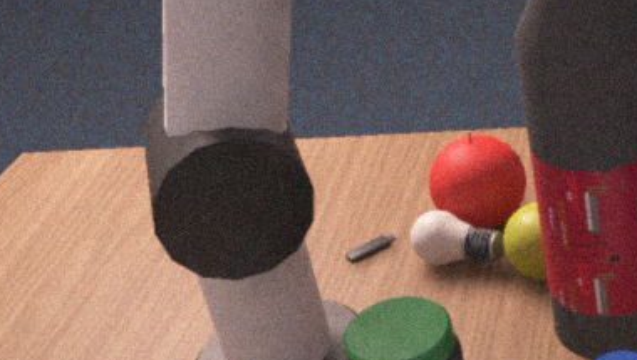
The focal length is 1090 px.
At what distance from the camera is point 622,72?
0.627m

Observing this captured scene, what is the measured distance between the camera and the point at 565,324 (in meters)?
0.744

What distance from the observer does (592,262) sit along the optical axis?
696mm

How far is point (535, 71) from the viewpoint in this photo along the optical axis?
646mm

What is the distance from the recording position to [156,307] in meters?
0.922

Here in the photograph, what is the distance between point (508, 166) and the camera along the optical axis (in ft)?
2.866

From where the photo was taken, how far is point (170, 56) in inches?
25.61
